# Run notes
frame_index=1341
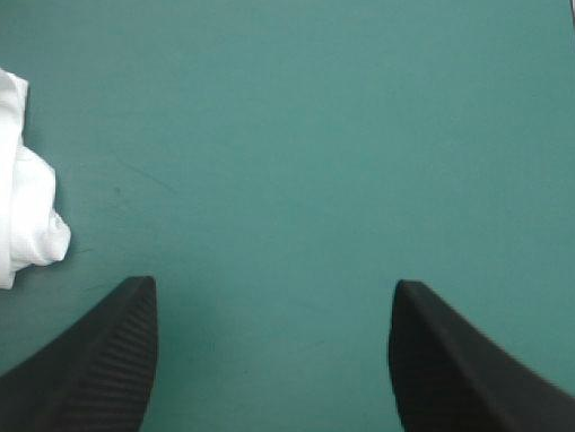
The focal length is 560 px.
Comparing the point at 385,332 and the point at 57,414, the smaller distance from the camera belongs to the point at 57,414.
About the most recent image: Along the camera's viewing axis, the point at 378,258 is 14.1 inches out.
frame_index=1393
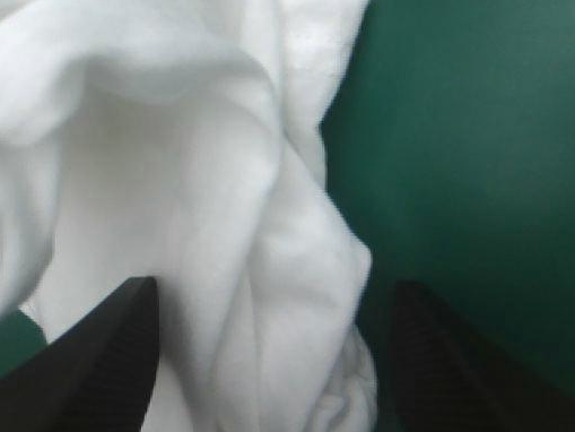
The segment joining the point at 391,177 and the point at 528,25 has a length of 1.5 inches.
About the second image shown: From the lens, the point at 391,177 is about 4.7 inches away.
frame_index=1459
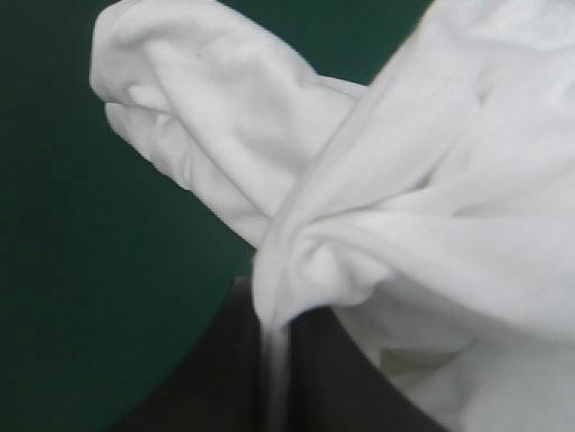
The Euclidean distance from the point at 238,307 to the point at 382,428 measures 1.6 inches.
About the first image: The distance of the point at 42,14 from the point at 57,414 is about 12.6 inches.
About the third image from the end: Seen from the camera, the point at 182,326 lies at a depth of 12.7 inches.
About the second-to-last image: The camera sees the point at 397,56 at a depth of 4.5 inches.
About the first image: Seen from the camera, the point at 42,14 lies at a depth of 12.9 inches.
